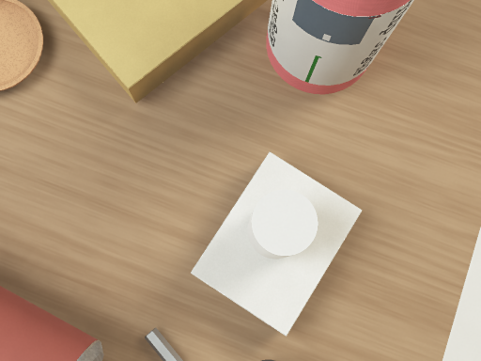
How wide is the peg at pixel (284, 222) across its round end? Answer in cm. About 2.9 cm
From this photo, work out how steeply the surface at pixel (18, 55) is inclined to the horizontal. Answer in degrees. About 0 degrees
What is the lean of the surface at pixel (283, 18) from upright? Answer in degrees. About 0 degrees
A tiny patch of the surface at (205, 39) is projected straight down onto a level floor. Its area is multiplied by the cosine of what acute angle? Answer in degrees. About 90 degrees
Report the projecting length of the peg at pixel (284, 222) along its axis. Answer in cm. About 4.5 cm
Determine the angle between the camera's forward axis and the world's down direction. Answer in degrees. About 10 degrees
